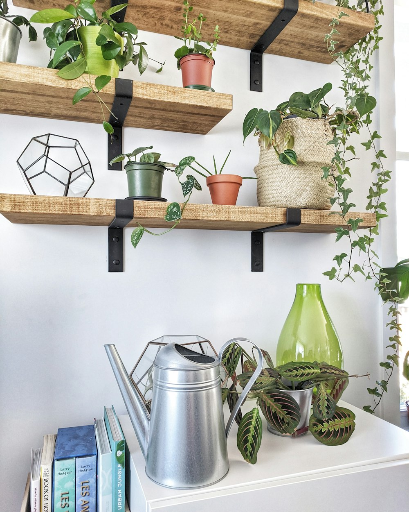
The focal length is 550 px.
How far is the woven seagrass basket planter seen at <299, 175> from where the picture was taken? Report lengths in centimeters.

131.9

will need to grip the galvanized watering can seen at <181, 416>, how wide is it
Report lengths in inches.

8.0

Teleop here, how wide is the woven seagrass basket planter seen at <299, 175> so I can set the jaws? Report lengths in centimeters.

19.8

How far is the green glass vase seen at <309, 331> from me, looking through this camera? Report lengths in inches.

53.4

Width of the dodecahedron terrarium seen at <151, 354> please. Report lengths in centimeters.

19.9

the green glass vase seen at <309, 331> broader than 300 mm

No

